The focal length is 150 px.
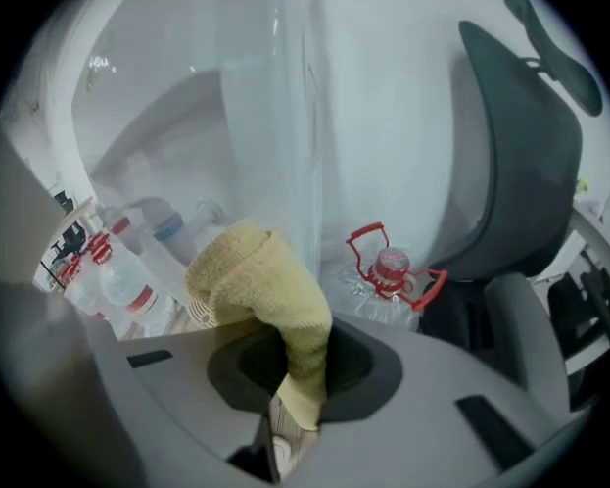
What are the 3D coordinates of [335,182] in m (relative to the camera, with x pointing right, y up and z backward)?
(0.065, 0.132, -0.302)

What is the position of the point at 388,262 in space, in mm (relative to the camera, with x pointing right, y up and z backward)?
(137, -31, -225)

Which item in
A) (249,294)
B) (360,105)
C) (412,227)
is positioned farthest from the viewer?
(412,227)

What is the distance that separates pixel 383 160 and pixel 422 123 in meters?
0.127

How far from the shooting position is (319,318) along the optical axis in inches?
3.07

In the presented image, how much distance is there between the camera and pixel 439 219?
13.35 inches

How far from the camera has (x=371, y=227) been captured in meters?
0.271

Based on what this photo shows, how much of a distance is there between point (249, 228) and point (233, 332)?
6.0 cm

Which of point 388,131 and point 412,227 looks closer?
point 388,131

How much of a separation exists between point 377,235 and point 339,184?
0.574ft

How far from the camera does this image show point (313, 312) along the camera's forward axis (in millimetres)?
77

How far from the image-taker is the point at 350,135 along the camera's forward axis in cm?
24.3

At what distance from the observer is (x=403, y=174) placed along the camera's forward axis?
0.279 meters

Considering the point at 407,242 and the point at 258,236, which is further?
the point at 407,242

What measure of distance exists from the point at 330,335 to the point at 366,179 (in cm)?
31.0

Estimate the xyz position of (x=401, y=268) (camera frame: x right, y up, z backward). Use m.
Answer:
(0.158, -0.040, -0.215)

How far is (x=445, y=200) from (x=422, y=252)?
0.174m

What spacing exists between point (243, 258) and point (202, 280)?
29 mm

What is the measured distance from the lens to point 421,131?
0.717ft

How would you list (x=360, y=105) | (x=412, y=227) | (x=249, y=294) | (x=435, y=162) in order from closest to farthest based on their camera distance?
(x=249, y=294)
(x=360, y=105)
(x=435, y=162)
(x=412, y=227)

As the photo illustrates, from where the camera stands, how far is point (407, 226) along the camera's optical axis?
0.352 meters

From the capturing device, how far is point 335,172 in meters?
0.290

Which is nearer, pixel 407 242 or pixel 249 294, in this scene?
pixel 249 294
